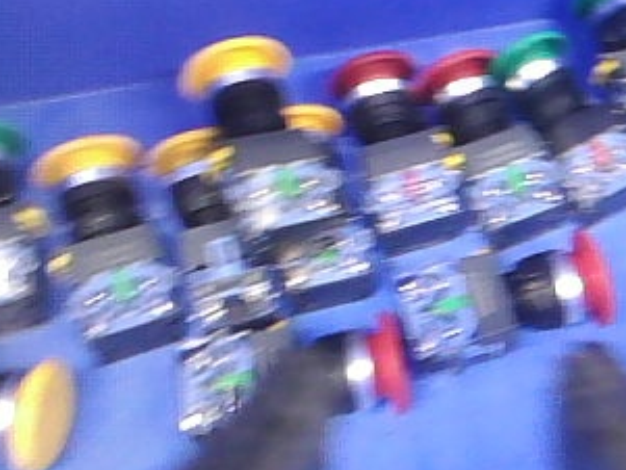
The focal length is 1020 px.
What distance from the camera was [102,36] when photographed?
41.2cm

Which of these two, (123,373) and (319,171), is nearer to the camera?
(319,171)

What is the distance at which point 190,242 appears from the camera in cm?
38.0

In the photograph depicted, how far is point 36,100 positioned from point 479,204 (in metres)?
0.19

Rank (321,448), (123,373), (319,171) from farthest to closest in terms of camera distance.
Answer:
(123,373) → (319,171) → (321,448)

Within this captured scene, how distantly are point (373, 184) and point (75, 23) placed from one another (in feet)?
0.42

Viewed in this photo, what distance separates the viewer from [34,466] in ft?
1.19

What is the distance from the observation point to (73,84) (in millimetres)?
435

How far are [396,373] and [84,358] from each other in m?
0.12

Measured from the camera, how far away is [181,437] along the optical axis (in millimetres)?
381

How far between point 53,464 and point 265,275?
9.8 cm

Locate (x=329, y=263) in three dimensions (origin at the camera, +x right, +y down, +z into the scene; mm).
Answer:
(6, 10, 381)

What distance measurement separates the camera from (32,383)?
1.181 ft

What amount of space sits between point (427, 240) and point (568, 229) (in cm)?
5.8

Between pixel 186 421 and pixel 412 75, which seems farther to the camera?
pixel 412 75

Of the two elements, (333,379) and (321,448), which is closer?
(321,448)

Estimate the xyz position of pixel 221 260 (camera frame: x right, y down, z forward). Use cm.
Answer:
(-3.3, 0.9, 37.6)

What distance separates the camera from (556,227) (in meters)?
0.40

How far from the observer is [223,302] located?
1.226 feet

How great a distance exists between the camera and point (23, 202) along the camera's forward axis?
1.305 feet

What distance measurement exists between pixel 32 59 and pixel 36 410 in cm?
14.1

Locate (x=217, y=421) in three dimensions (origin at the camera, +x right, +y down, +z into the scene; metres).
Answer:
(-0.032, 0.064, 0.363)

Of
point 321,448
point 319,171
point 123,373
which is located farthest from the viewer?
point 123,373
